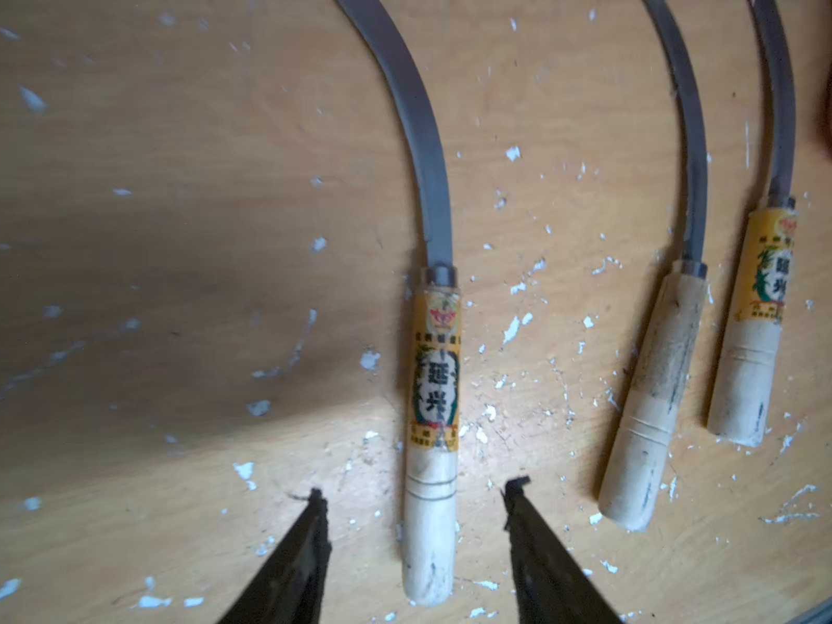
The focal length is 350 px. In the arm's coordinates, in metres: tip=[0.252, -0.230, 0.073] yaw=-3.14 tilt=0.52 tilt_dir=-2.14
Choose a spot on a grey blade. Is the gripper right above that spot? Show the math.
Grey blade: pixel (436, 191)
Spot straight below the gripper: (368, 427)
Gap right in the picture ≈ 0.032 m
Gap up in the picture ≈ 0.102 m
Picture right, in the arm's axes = (cos(yaw), sin(yaw)) = (cos(-3.14), sin(-3.14)) = (-1.000, -0.002)
Picture up, in the arm's axes = (-sin(yaw), cos(yaw)) = (0.002, -1.000)
Move = gap right × picture right + gap up × picture up = 0.032 × (-1.000, -0.002) + 0.102 × (0.002, -1.000) = (-0.032, -0.102) m
Target = tip + move = (0.252, -0.230) + (-0.032, -0.102) = (0.220, -0.332) m
Length of the move = √((-0.032)² + (-0.102)²) = 0.107 m
Lined up (within 0.02 m)? 0.107 ≥ 0.02, so no
